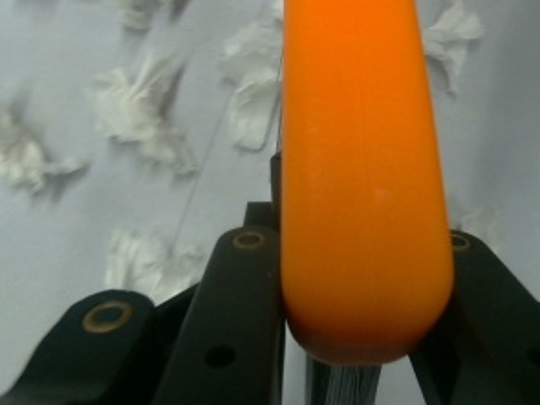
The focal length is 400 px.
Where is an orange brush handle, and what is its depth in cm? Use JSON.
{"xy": [365, 250], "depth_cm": 6.6}
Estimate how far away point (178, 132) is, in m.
0.173
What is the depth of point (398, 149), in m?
0.070
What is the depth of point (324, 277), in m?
0.066
